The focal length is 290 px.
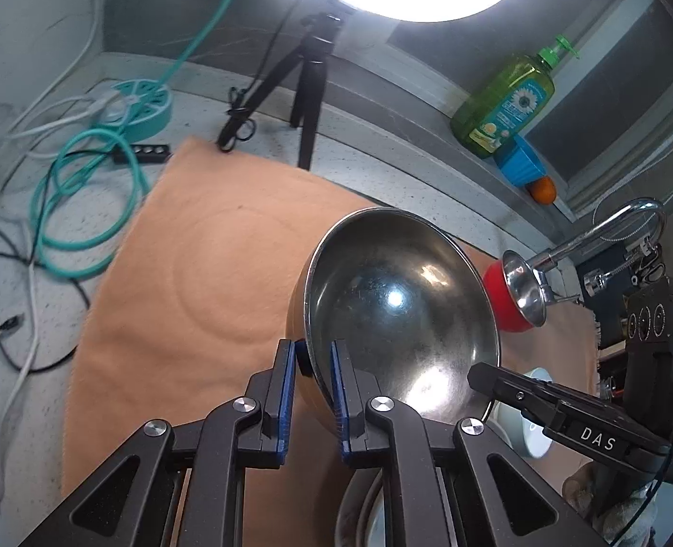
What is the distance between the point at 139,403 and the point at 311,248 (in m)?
0.196

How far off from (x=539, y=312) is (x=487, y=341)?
0.785 feet

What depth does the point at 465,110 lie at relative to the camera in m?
0.406

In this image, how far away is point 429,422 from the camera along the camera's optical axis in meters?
0.076

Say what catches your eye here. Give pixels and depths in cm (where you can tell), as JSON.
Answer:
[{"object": "orange cloth", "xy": [204, 265], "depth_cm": 21.6}, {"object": "blue cup", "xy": [521, 165], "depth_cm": 43.7}, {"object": "green soap bottle", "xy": [504, 103], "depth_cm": 33.9}, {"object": "black tripod", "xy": [309, 74], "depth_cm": 23.2}, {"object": "large steel bowl", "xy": [402, 308], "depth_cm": 17.6}, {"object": "chrome tap", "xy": [587, 237]}]

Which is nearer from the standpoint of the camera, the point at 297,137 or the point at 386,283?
the point at 386,283

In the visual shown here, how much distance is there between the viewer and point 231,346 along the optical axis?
202 mm

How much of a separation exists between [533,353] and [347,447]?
444mm

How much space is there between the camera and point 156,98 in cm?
27.0

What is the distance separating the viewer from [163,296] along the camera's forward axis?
0.628 feet

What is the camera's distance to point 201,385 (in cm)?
18.1

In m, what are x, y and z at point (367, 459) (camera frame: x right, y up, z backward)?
(0.009, -0.049, -0.066)

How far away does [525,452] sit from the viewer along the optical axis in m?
0.223

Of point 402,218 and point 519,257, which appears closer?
point 402,218

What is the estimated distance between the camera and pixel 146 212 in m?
0.201

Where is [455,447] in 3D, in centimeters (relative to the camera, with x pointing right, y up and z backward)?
(3.3, -4.7, -6.5)

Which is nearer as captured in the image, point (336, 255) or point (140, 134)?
point (336, 255)

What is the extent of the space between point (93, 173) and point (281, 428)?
332mm
